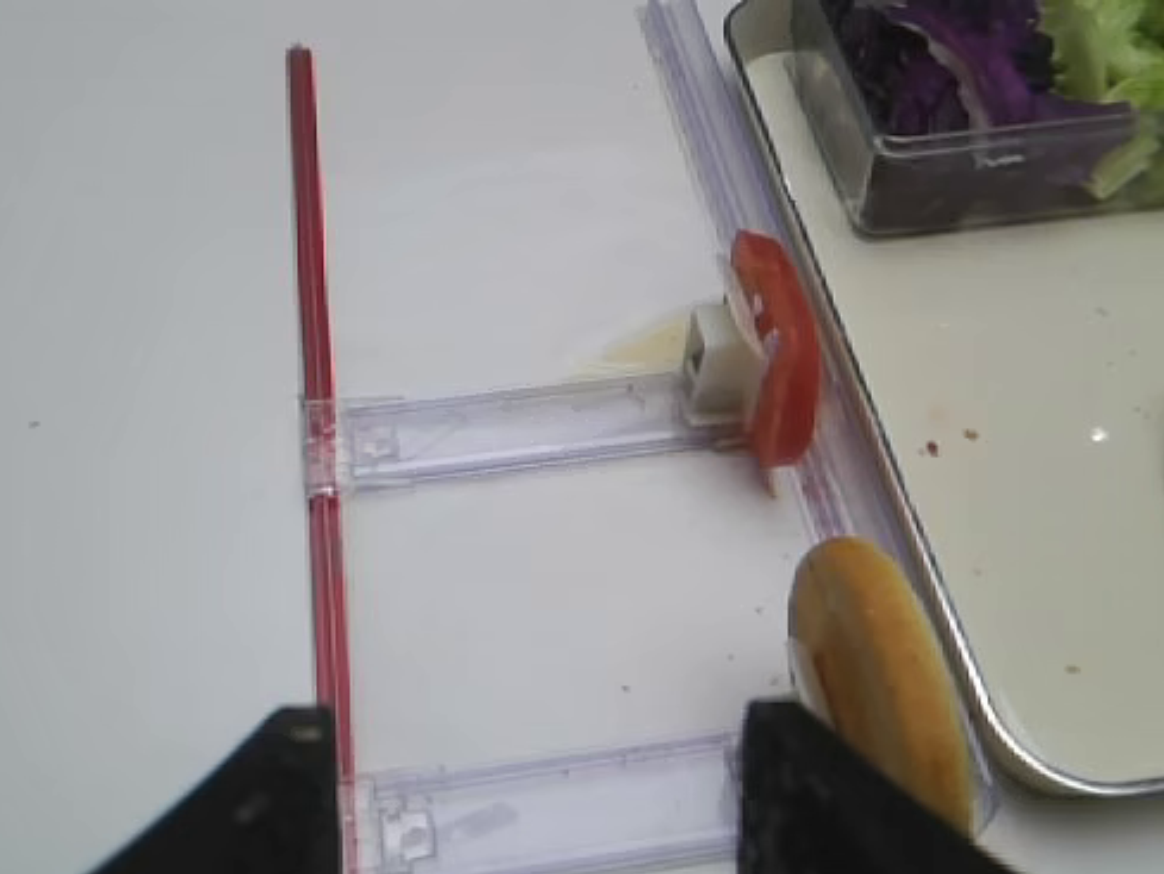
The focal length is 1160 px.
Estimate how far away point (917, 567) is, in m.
0.354
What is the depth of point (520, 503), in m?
0.387
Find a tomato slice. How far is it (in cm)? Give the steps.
Position in the image: (781, 427)
Edge pixels: (769, 238), (790, 464)
Span in the image = sqrt((790 - 769)**2 + (464 - 238)**2) = 227 px
Real span ~ 6.9 cm
Depth = focal length * real span / span in the image = 1160 * 6.9 / 227 = 35.3 cm
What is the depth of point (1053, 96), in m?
0.428
